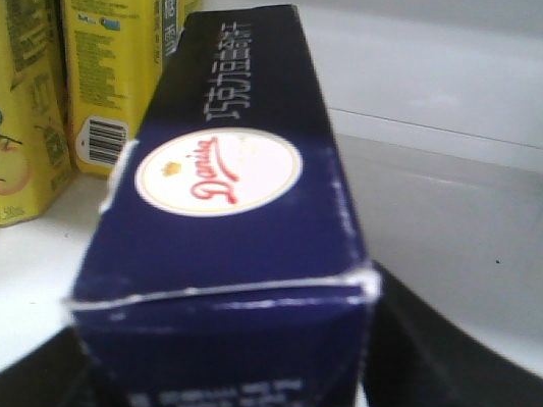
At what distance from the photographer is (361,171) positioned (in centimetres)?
35.2

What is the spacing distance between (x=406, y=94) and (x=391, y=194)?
0.272 feet

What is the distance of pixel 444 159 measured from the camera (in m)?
0.379

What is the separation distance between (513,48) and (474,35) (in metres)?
0.027

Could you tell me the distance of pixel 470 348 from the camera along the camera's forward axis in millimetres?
82

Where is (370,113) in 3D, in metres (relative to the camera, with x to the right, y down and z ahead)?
(0.075, -0.068, 0.379)

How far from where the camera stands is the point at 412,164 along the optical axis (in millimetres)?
368

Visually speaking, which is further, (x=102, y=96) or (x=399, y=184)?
(x=399, y=184)

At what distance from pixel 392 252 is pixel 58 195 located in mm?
191

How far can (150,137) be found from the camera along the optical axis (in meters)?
0.106

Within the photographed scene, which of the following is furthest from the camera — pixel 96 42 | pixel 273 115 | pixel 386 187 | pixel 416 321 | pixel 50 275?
pixel 386 187

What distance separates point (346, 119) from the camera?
385 millimetres

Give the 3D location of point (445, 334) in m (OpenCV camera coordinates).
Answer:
(0.029, 0.022, 0.087)

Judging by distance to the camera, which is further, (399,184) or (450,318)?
(399,184)

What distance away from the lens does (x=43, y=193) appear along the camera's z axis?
0.265 meters

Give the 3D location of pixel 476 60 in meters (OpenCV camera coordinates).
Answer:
(0.139, -0.097, 0.344)

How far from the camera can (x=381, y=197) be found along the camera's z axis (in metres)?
0.327

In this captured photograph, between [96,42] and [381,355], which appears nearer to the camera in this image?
[381,355]

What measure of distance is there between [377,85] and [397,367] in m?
0.305

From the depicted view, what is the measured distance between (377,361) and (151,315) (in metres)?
0.050

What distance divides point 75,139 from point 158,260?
239 mm

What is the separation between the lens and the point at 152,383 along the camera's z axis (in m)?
0.080

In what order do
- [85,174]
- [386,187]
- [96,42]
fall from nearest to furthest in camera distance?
1. [96,42]
2. [85,174]
3. [386,187]
